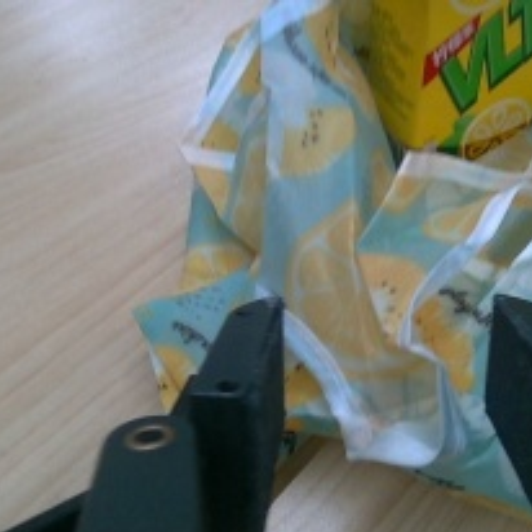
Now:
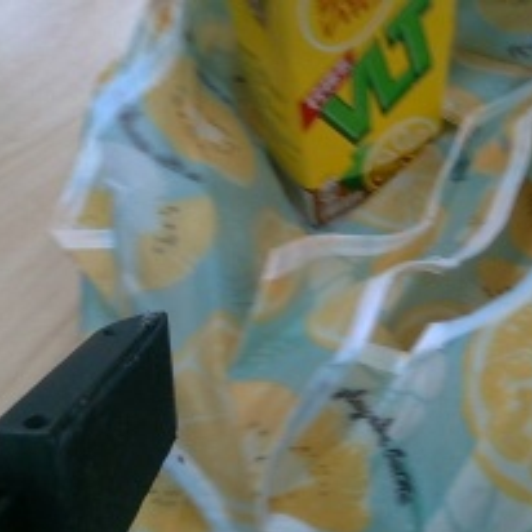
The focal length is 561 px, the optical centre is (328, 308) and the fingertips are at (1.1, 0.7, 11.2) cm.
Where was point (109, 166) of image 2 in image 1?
[267, 70]
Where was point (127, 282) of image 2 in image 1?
[271, 169]
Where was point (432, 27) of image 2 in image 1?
out of view
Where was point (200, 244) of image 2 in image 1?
[339, 145]
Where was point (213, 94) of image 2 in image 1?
[345, 47]
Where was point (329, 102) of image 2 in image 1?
[449, 63]
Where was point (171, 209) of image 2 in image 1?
[318, 112]
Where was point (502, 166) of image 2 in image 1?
out of view
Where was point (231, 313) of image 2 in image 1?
[359, 207]
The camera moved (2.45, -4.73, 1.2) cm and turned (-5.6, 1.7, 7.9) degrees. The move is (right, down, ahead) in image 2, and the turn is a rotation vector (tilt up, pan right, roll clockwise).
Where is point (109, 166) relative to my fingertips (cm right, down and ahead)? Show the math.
Same point in image 1: (267, 70)
Lens distortion: small
With the camera's turn undone = (267, 70) rotated by (5.6, -1.7, -7.9) degrees = (209, 14)
Shift in y = 14 - 166 = -152 px
Pixels from centre = 14 - 308 = -294 px
Depth = (focal length * move down - pixels from centre * move ahead) / shift = (561 * (-4.73) - (-294) * 1.2) / (-152) = (-2653.53 - (-352.8)) / (-152) = -2300.73 / (-152) = 15.1 cm
Right of the camera = (x - centre x) * depth / focal length = (109 - 328) * 15.1 / 561 = -5.9 cm
Down from the camera = (y - centre y) * depth / focal length = (166 - 308) * 15.1 / 561 = -3.8 cm
From the fingertips = (right, down, depth) - fingertips = (-5.9, -3.8, 15.1) - (1.1, 0.7, 11.2) = (-7.0, -4.5, 3.9) cm
Between the fingers? no
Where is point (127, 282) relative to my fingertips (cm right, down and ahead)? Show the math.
Same point in image 1: (271, 169)
Lens distortion: small
With the camera's turn undone = (271, 169) rotated by (5.6, -1.7, -7.9) degrees = (229, 119)
Shift in y = 119 - 282 = -163 px
Pixels from centre = 119 - 308 = -189 px
Depth = (focal length * move down - pixels from centre * move ahead) / shift = (561 * (-4.73) - (-189) * 1.2) / (-163) = (-2653.53 - (-226.8)) / (-163) = -2426.73 / (-163) = 14.9 cm
Right of the camera = (x - centre x) * depth / focal length = (127 - 328) * 14.9 / 561 = -5.3 cm
Down from the camera = (y - centre y) * depth / focal length = (282 - 308) * 14.9 / 561 = -0.7 cm
From the fingertips = (right, down, depth) - fingertips = (-5.3, -0.7, 14.9) - (1.1, 0.7, 11.2) = (-6.4, -1.4, 3.7) cm
Between the fingers? no
